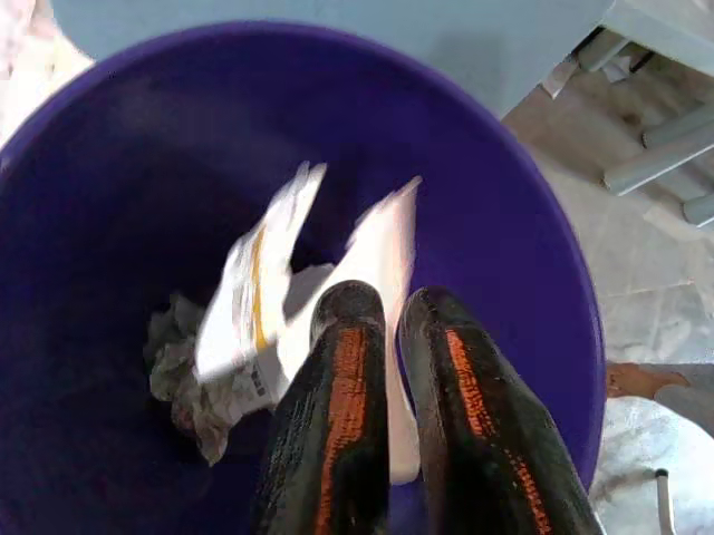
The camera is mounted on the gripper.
Operator: Depth check: is the point at (176,127) in front of the point at (494,74) from the camera's point of view?
Robot: yes
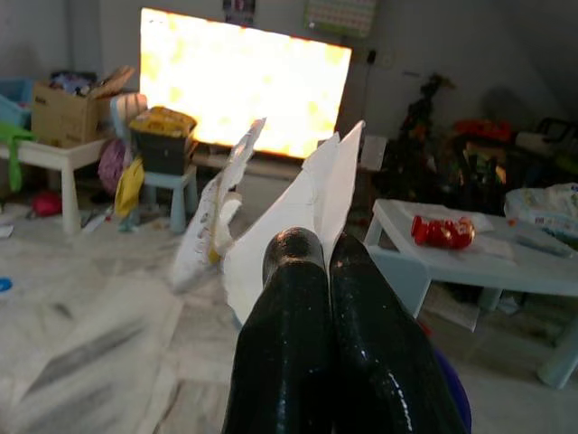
Operator: Depth check: is the point at (491,268) in front of the point at (397,213) from the camera's point of view?
Robot: yes
